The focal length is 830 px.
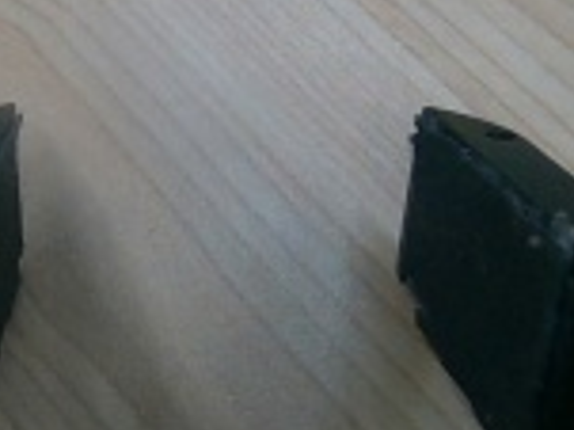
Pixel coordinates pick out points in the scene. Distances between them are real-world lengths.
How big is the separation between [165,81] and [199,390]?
46 millimetres

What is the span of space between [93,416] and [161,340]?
1.3 centimetres

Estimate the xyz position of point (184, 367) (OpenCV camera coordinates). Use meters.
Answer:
(-0.013, 0.019, 0.105)

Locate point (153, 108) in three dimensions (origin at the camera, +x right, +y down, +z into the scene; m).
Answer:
(-0.020, -0.016, 0.120)

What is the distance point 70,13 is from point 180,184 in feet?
0.114

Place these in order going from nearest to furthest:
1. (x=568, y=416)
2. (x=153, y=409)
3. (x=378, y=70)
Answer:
(x=568, y=416)
(x=153, y=409)
(x=378, y=70)

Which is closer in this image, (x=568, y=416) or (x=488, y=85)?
(x=568, y=416)

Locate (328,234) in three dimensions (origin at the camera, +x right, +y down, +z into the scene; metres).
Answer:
(0.005, 0.002, 0.116)

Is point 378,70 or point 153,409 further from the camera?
point 378,70

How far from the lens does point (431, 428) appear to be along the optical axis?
10.7 centimetres

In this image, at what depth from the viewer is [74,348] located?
0.339 ft

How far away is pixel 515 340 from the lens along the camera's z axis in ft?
0.261

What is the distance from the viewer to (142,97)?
0.395 ft

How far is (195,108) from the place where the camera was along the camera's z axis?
0.121m

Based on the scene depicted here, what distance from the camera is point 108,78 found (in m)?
0.121

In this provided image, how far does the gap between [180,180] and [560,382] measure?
0.057m

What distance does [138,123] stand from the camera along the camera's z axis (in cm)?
11.8

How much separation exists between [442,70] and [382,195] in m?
0.025

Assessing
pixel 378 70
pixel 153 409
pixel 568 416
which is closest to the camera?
pixel 568 416

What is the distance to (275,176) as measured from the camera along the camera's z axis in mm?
118

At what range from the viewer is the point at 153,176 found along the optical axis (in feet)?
0.378

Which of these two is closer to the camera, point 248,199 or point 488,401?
point 488,401
